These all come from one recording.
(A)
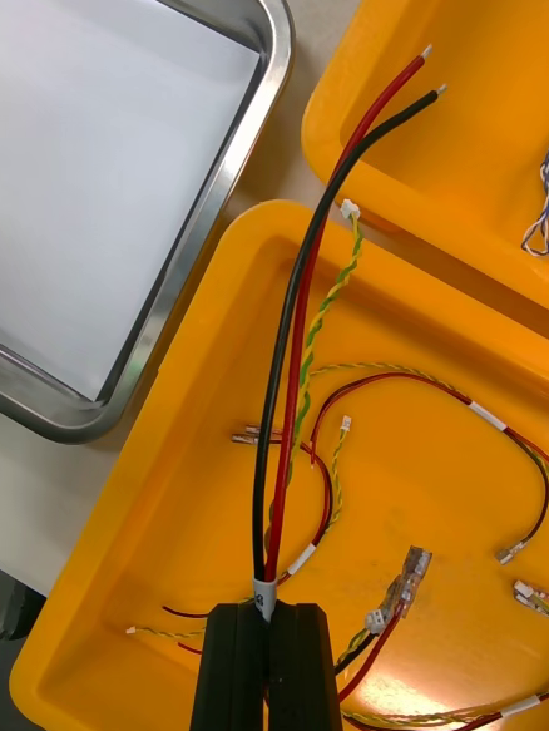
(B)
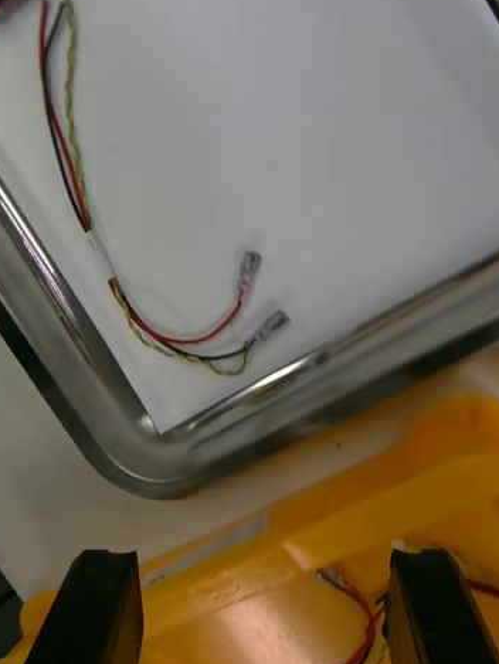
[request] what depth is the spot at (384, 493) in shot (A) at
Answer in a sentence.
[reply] The depth is 286mm.
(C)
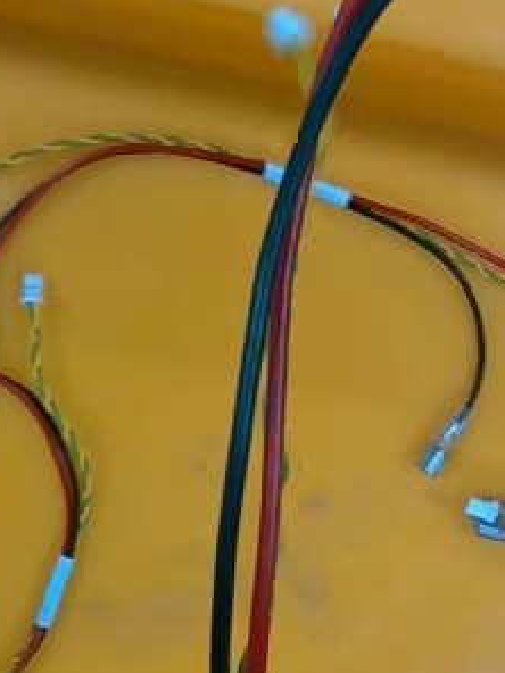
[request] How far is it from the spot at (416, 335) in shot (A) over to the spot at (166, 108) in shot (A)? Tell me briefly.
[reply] roughly 182mm
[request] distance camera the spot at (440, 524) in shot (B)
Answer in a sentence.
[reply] Its depth is about 255mm.
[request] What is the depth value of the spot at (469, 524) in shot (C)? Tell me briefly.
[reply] 259mm from the camera.
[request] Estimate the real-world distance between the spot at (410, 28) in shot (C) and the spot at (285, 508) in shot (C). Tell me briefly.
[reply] roughly 137mm
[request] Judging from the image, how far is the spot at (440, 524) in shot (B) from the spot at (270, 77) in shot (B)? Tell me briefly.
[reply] Roughly 208mm.
